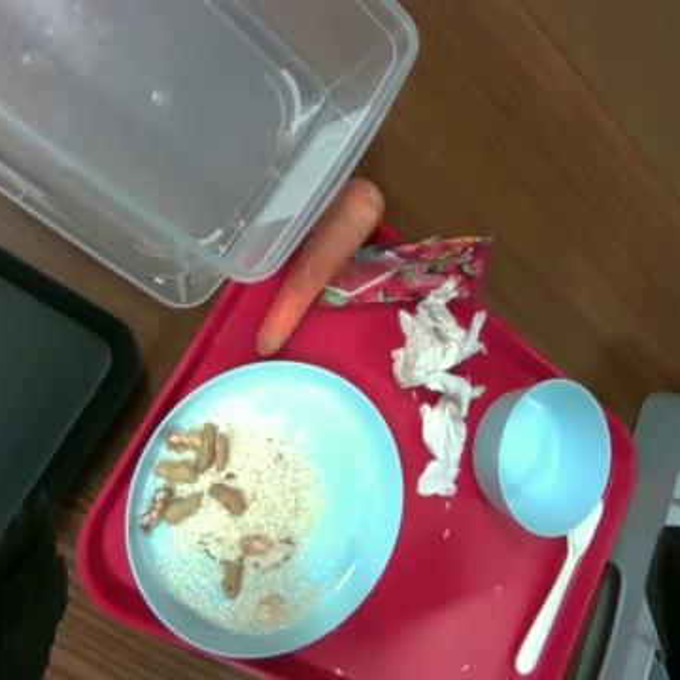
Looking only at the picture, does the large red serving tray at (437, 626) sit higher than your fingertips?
No.
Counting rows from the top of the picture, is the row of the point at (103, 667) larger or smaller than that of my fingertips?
The row number is larger for the point at (103, 667).
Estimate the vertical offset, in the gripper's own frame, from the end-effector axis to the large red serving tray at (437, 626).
The gripper's vertical error to the large red serving tray at (437, 626), expressed in its own frame, is 12.9 inches down.
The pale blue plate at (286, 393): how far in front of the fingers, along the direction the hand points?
The axial distance from the jaws to the pale blue plate at (286, 393) is 10.9 inches.
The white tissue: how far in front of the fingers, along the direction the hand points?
The axial distance from the jaws to the white tissue is 13.1 inches.
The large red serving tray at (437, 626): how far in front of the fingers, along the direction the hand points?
The axial distance from the jaws to the large red serving tray is 9.9 inches.
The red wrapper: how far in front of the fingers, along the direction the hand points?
The axial distance from the jaws to the red wrapper is 13.5 inches.
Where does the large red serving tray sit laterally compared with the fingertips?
The lateral shift required before the jaws line up with the large red serving tray is 2.4 inches right.
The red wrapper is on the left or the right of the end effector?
To reach the red wrapper, the hand has to go right.
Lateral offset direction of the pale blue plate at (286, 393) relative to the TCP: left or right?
Compared with the jaws, the pale blue plate at (286, 393) is off to the left.
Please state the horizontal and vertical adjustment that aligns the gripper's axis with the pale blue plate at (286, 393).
To center the pale blue plate at (286, 393) on the tool axis, the gripper moves 1.8 inches left and 5.3 inches down.
